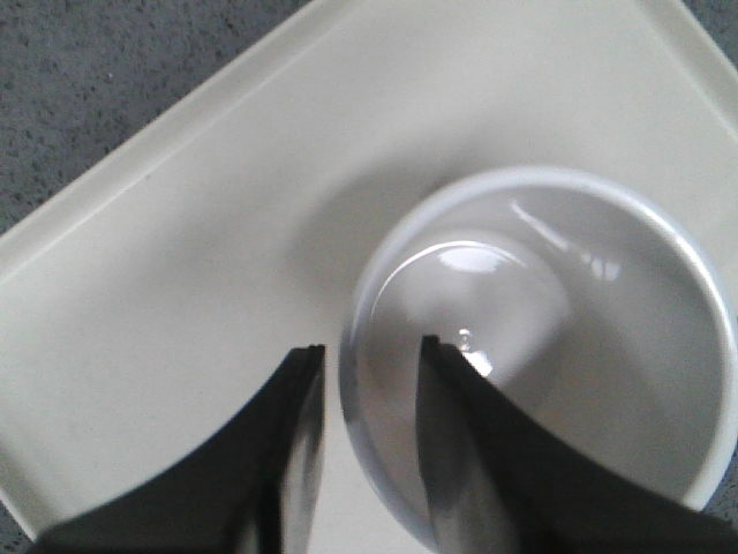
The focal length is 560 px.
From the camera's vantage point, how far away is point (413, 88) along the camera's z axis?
0.730 feet

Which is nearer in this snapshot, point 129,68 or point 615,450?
point 615,450

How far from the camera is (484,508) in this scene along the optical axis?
78 mm

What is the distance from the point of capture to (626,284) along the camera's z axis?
0.161 metres

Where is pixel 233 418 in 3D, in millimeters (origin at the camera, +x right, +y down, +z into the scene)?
(-21, 26, 87)

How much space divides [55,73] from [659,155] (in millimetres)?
237

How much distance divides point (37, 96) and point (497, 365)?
7.84 inches

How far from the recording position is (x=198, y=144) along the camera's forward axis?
21.7 centimetres

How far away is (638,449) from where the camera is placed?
0.497 ft

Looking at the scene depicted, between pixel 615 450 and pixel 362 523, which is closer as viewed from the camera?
pixel 615 450

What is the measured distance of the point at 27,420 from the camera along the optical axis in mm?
208

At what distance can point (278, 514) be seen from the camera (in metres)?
0.075

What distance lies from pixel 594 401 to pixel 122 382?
0.164m

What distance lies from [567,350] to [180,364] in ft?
0.454

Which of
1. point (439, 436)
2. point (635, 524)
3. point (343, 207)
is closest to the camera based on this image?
point (635, 524)

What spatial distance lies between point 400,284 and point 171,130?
10.3 centimetres

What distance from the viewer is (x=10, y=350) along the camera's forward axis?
20.9 cm

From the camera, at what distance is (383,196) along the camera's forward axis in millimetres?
220

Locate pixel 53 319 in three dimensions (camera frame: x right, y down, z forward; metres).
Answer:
(-0.117, 0.025, 0.211)

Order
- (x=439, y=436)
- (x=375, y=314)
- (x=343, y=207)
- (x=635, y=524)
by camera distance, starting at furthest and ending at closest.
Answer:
1. (x=343, y=207)
2. (x=375, y=314)
3. (x=439, y=436)
4. (x=635, y=524)

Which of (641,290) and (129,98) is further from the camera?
(129,98)

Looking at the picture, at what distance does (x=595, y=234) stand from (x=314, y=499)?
101 mm

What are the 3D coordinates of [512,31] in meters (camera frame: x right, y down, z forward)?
(0.056, -0.087, 0.225)
